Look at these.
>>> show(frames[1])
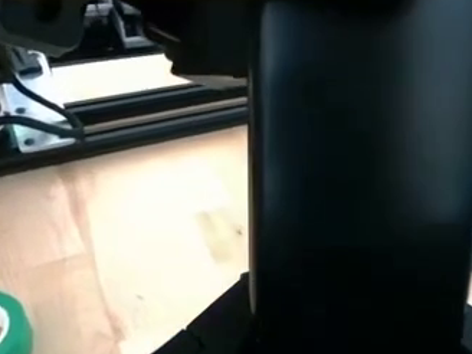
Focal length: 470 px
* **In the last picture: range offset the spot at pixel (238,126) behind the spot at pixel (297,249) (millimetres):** 478
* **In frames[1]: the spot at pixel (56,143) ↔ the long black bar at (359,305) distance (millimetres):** 444
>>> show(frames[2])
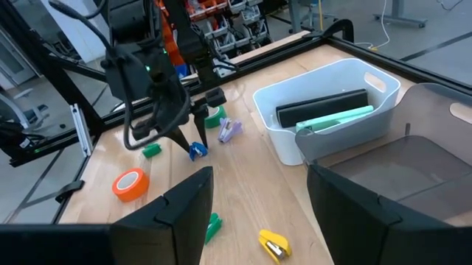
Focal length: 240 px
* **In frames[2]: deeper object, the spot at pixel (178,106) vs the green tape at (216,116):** green tape at (216,116)
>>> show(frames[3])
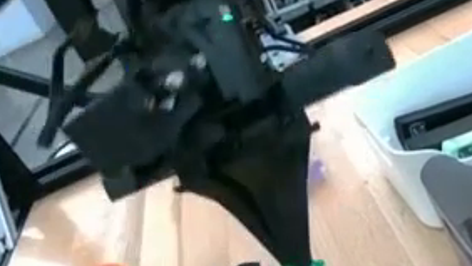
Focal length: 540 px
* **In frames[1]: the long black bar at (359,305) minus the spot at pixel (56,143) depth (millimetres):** -398
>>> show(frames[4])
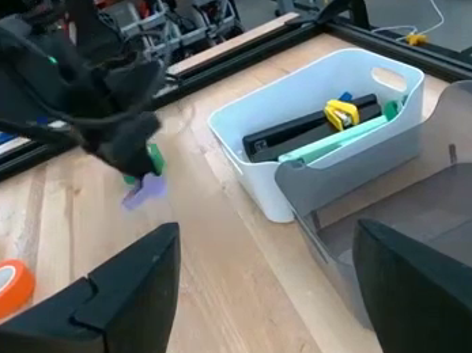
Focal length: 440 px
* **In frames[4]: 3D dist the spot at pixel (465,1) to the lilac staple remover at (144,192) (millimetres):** 3097
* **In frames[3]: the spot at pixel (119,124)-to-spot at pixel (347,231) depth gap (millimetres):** 205
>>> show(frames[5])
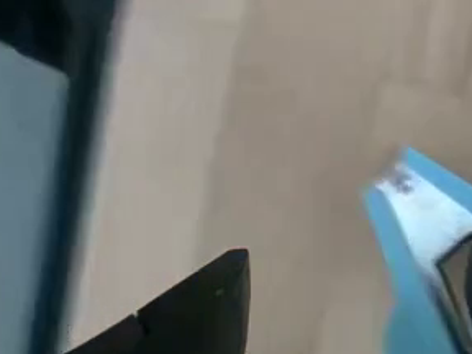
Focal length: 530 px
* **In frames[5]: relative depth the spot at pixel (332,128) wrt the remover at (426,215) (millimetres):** 25
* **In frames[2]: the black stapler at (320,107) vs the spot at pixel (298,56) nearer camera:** black stapler at (320,107)
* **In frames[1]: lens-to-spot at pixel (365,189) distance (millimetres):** 65
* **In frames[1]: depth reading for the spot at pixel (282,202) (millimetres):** 67
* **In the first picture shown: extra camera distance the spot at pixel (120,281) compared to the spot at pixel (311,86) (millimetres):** 310
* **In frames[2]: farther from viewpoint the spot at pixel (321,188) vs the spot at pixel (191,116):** spot at pixel (191,116)
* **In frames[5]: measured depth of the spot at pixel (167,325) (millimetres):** 73
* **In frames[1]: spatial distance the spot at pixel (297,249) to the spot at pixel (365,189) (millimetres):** 13
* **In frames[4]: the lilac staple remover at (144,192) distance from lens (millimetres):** 559
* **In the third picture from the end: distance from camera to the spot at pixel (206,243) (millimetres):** 523
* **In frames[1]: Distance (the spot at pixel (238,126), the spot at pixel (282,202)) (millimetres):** 483
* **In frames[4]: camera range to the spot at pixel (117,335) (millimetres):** 63
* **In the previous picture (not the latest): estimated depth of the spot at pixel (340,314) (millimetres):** 336
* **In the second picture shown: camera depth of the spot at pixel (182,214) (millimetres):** 63
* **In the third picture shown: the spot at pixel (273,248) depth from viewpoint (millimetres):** 291
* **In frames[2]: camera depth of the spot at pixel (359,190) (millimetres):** 78
